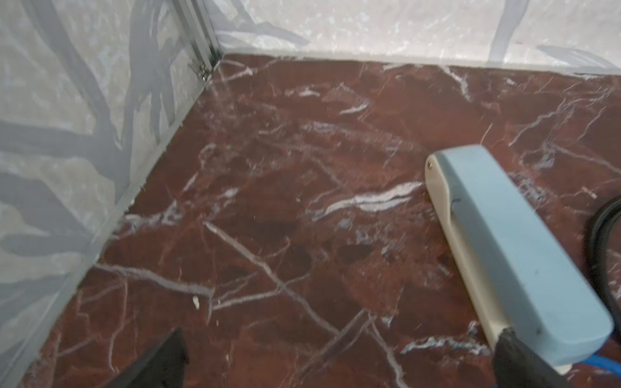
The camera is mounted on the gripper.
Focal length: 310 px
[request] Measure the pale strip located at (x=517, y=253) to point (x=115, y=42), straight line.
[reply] Approx. 0.403 meters.
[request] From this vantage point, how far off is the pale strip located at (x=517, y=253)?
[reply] Approx. 0.165 meters.
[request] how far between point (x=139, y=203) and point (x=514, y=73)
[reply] Approx. 0.409 meters.
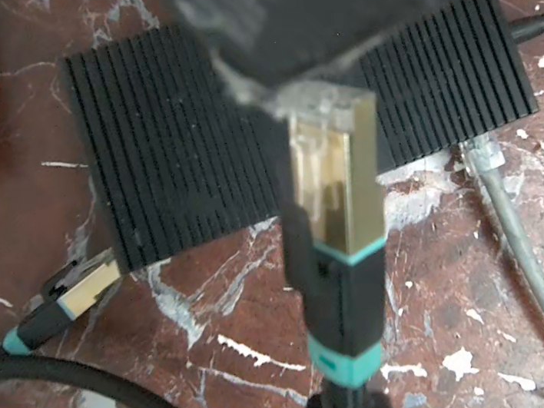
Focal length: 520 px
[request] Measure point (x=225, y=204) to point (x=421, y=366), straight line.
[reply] Approx. 0.089 meters.
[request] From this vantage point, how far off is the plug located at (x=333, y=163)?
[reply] Approx. 0.069 meters.
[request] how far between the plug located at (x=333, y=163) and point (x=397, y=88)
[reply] Approx. 0.099 meters.
